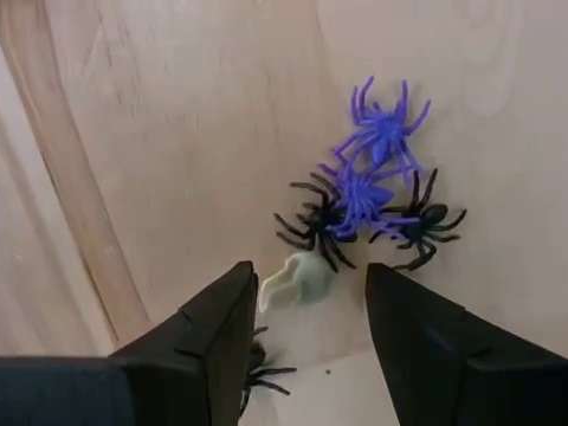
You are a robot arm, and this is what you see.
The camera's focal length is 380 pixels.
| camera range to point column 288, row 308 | 0.123 metres |
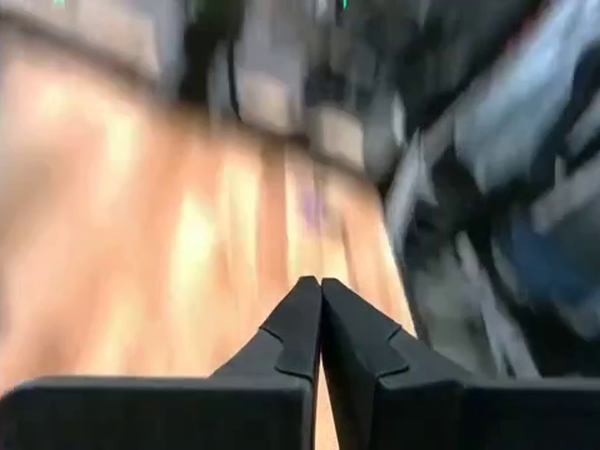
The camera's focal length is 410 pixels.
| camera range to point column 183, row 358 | 0.340 metres |
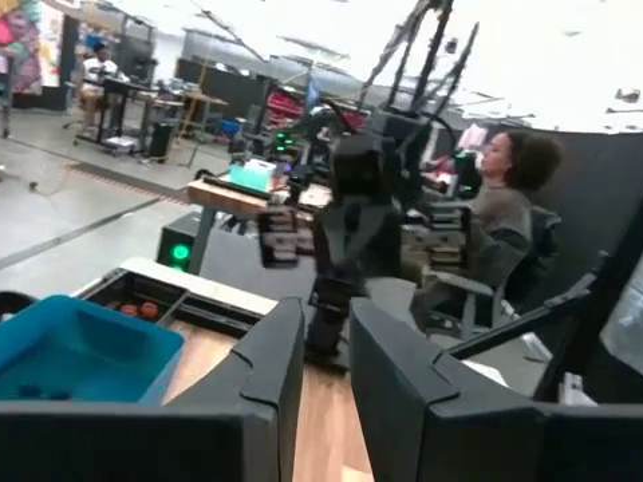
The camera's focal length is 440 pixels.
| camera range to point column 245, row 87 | 4.978 metres |
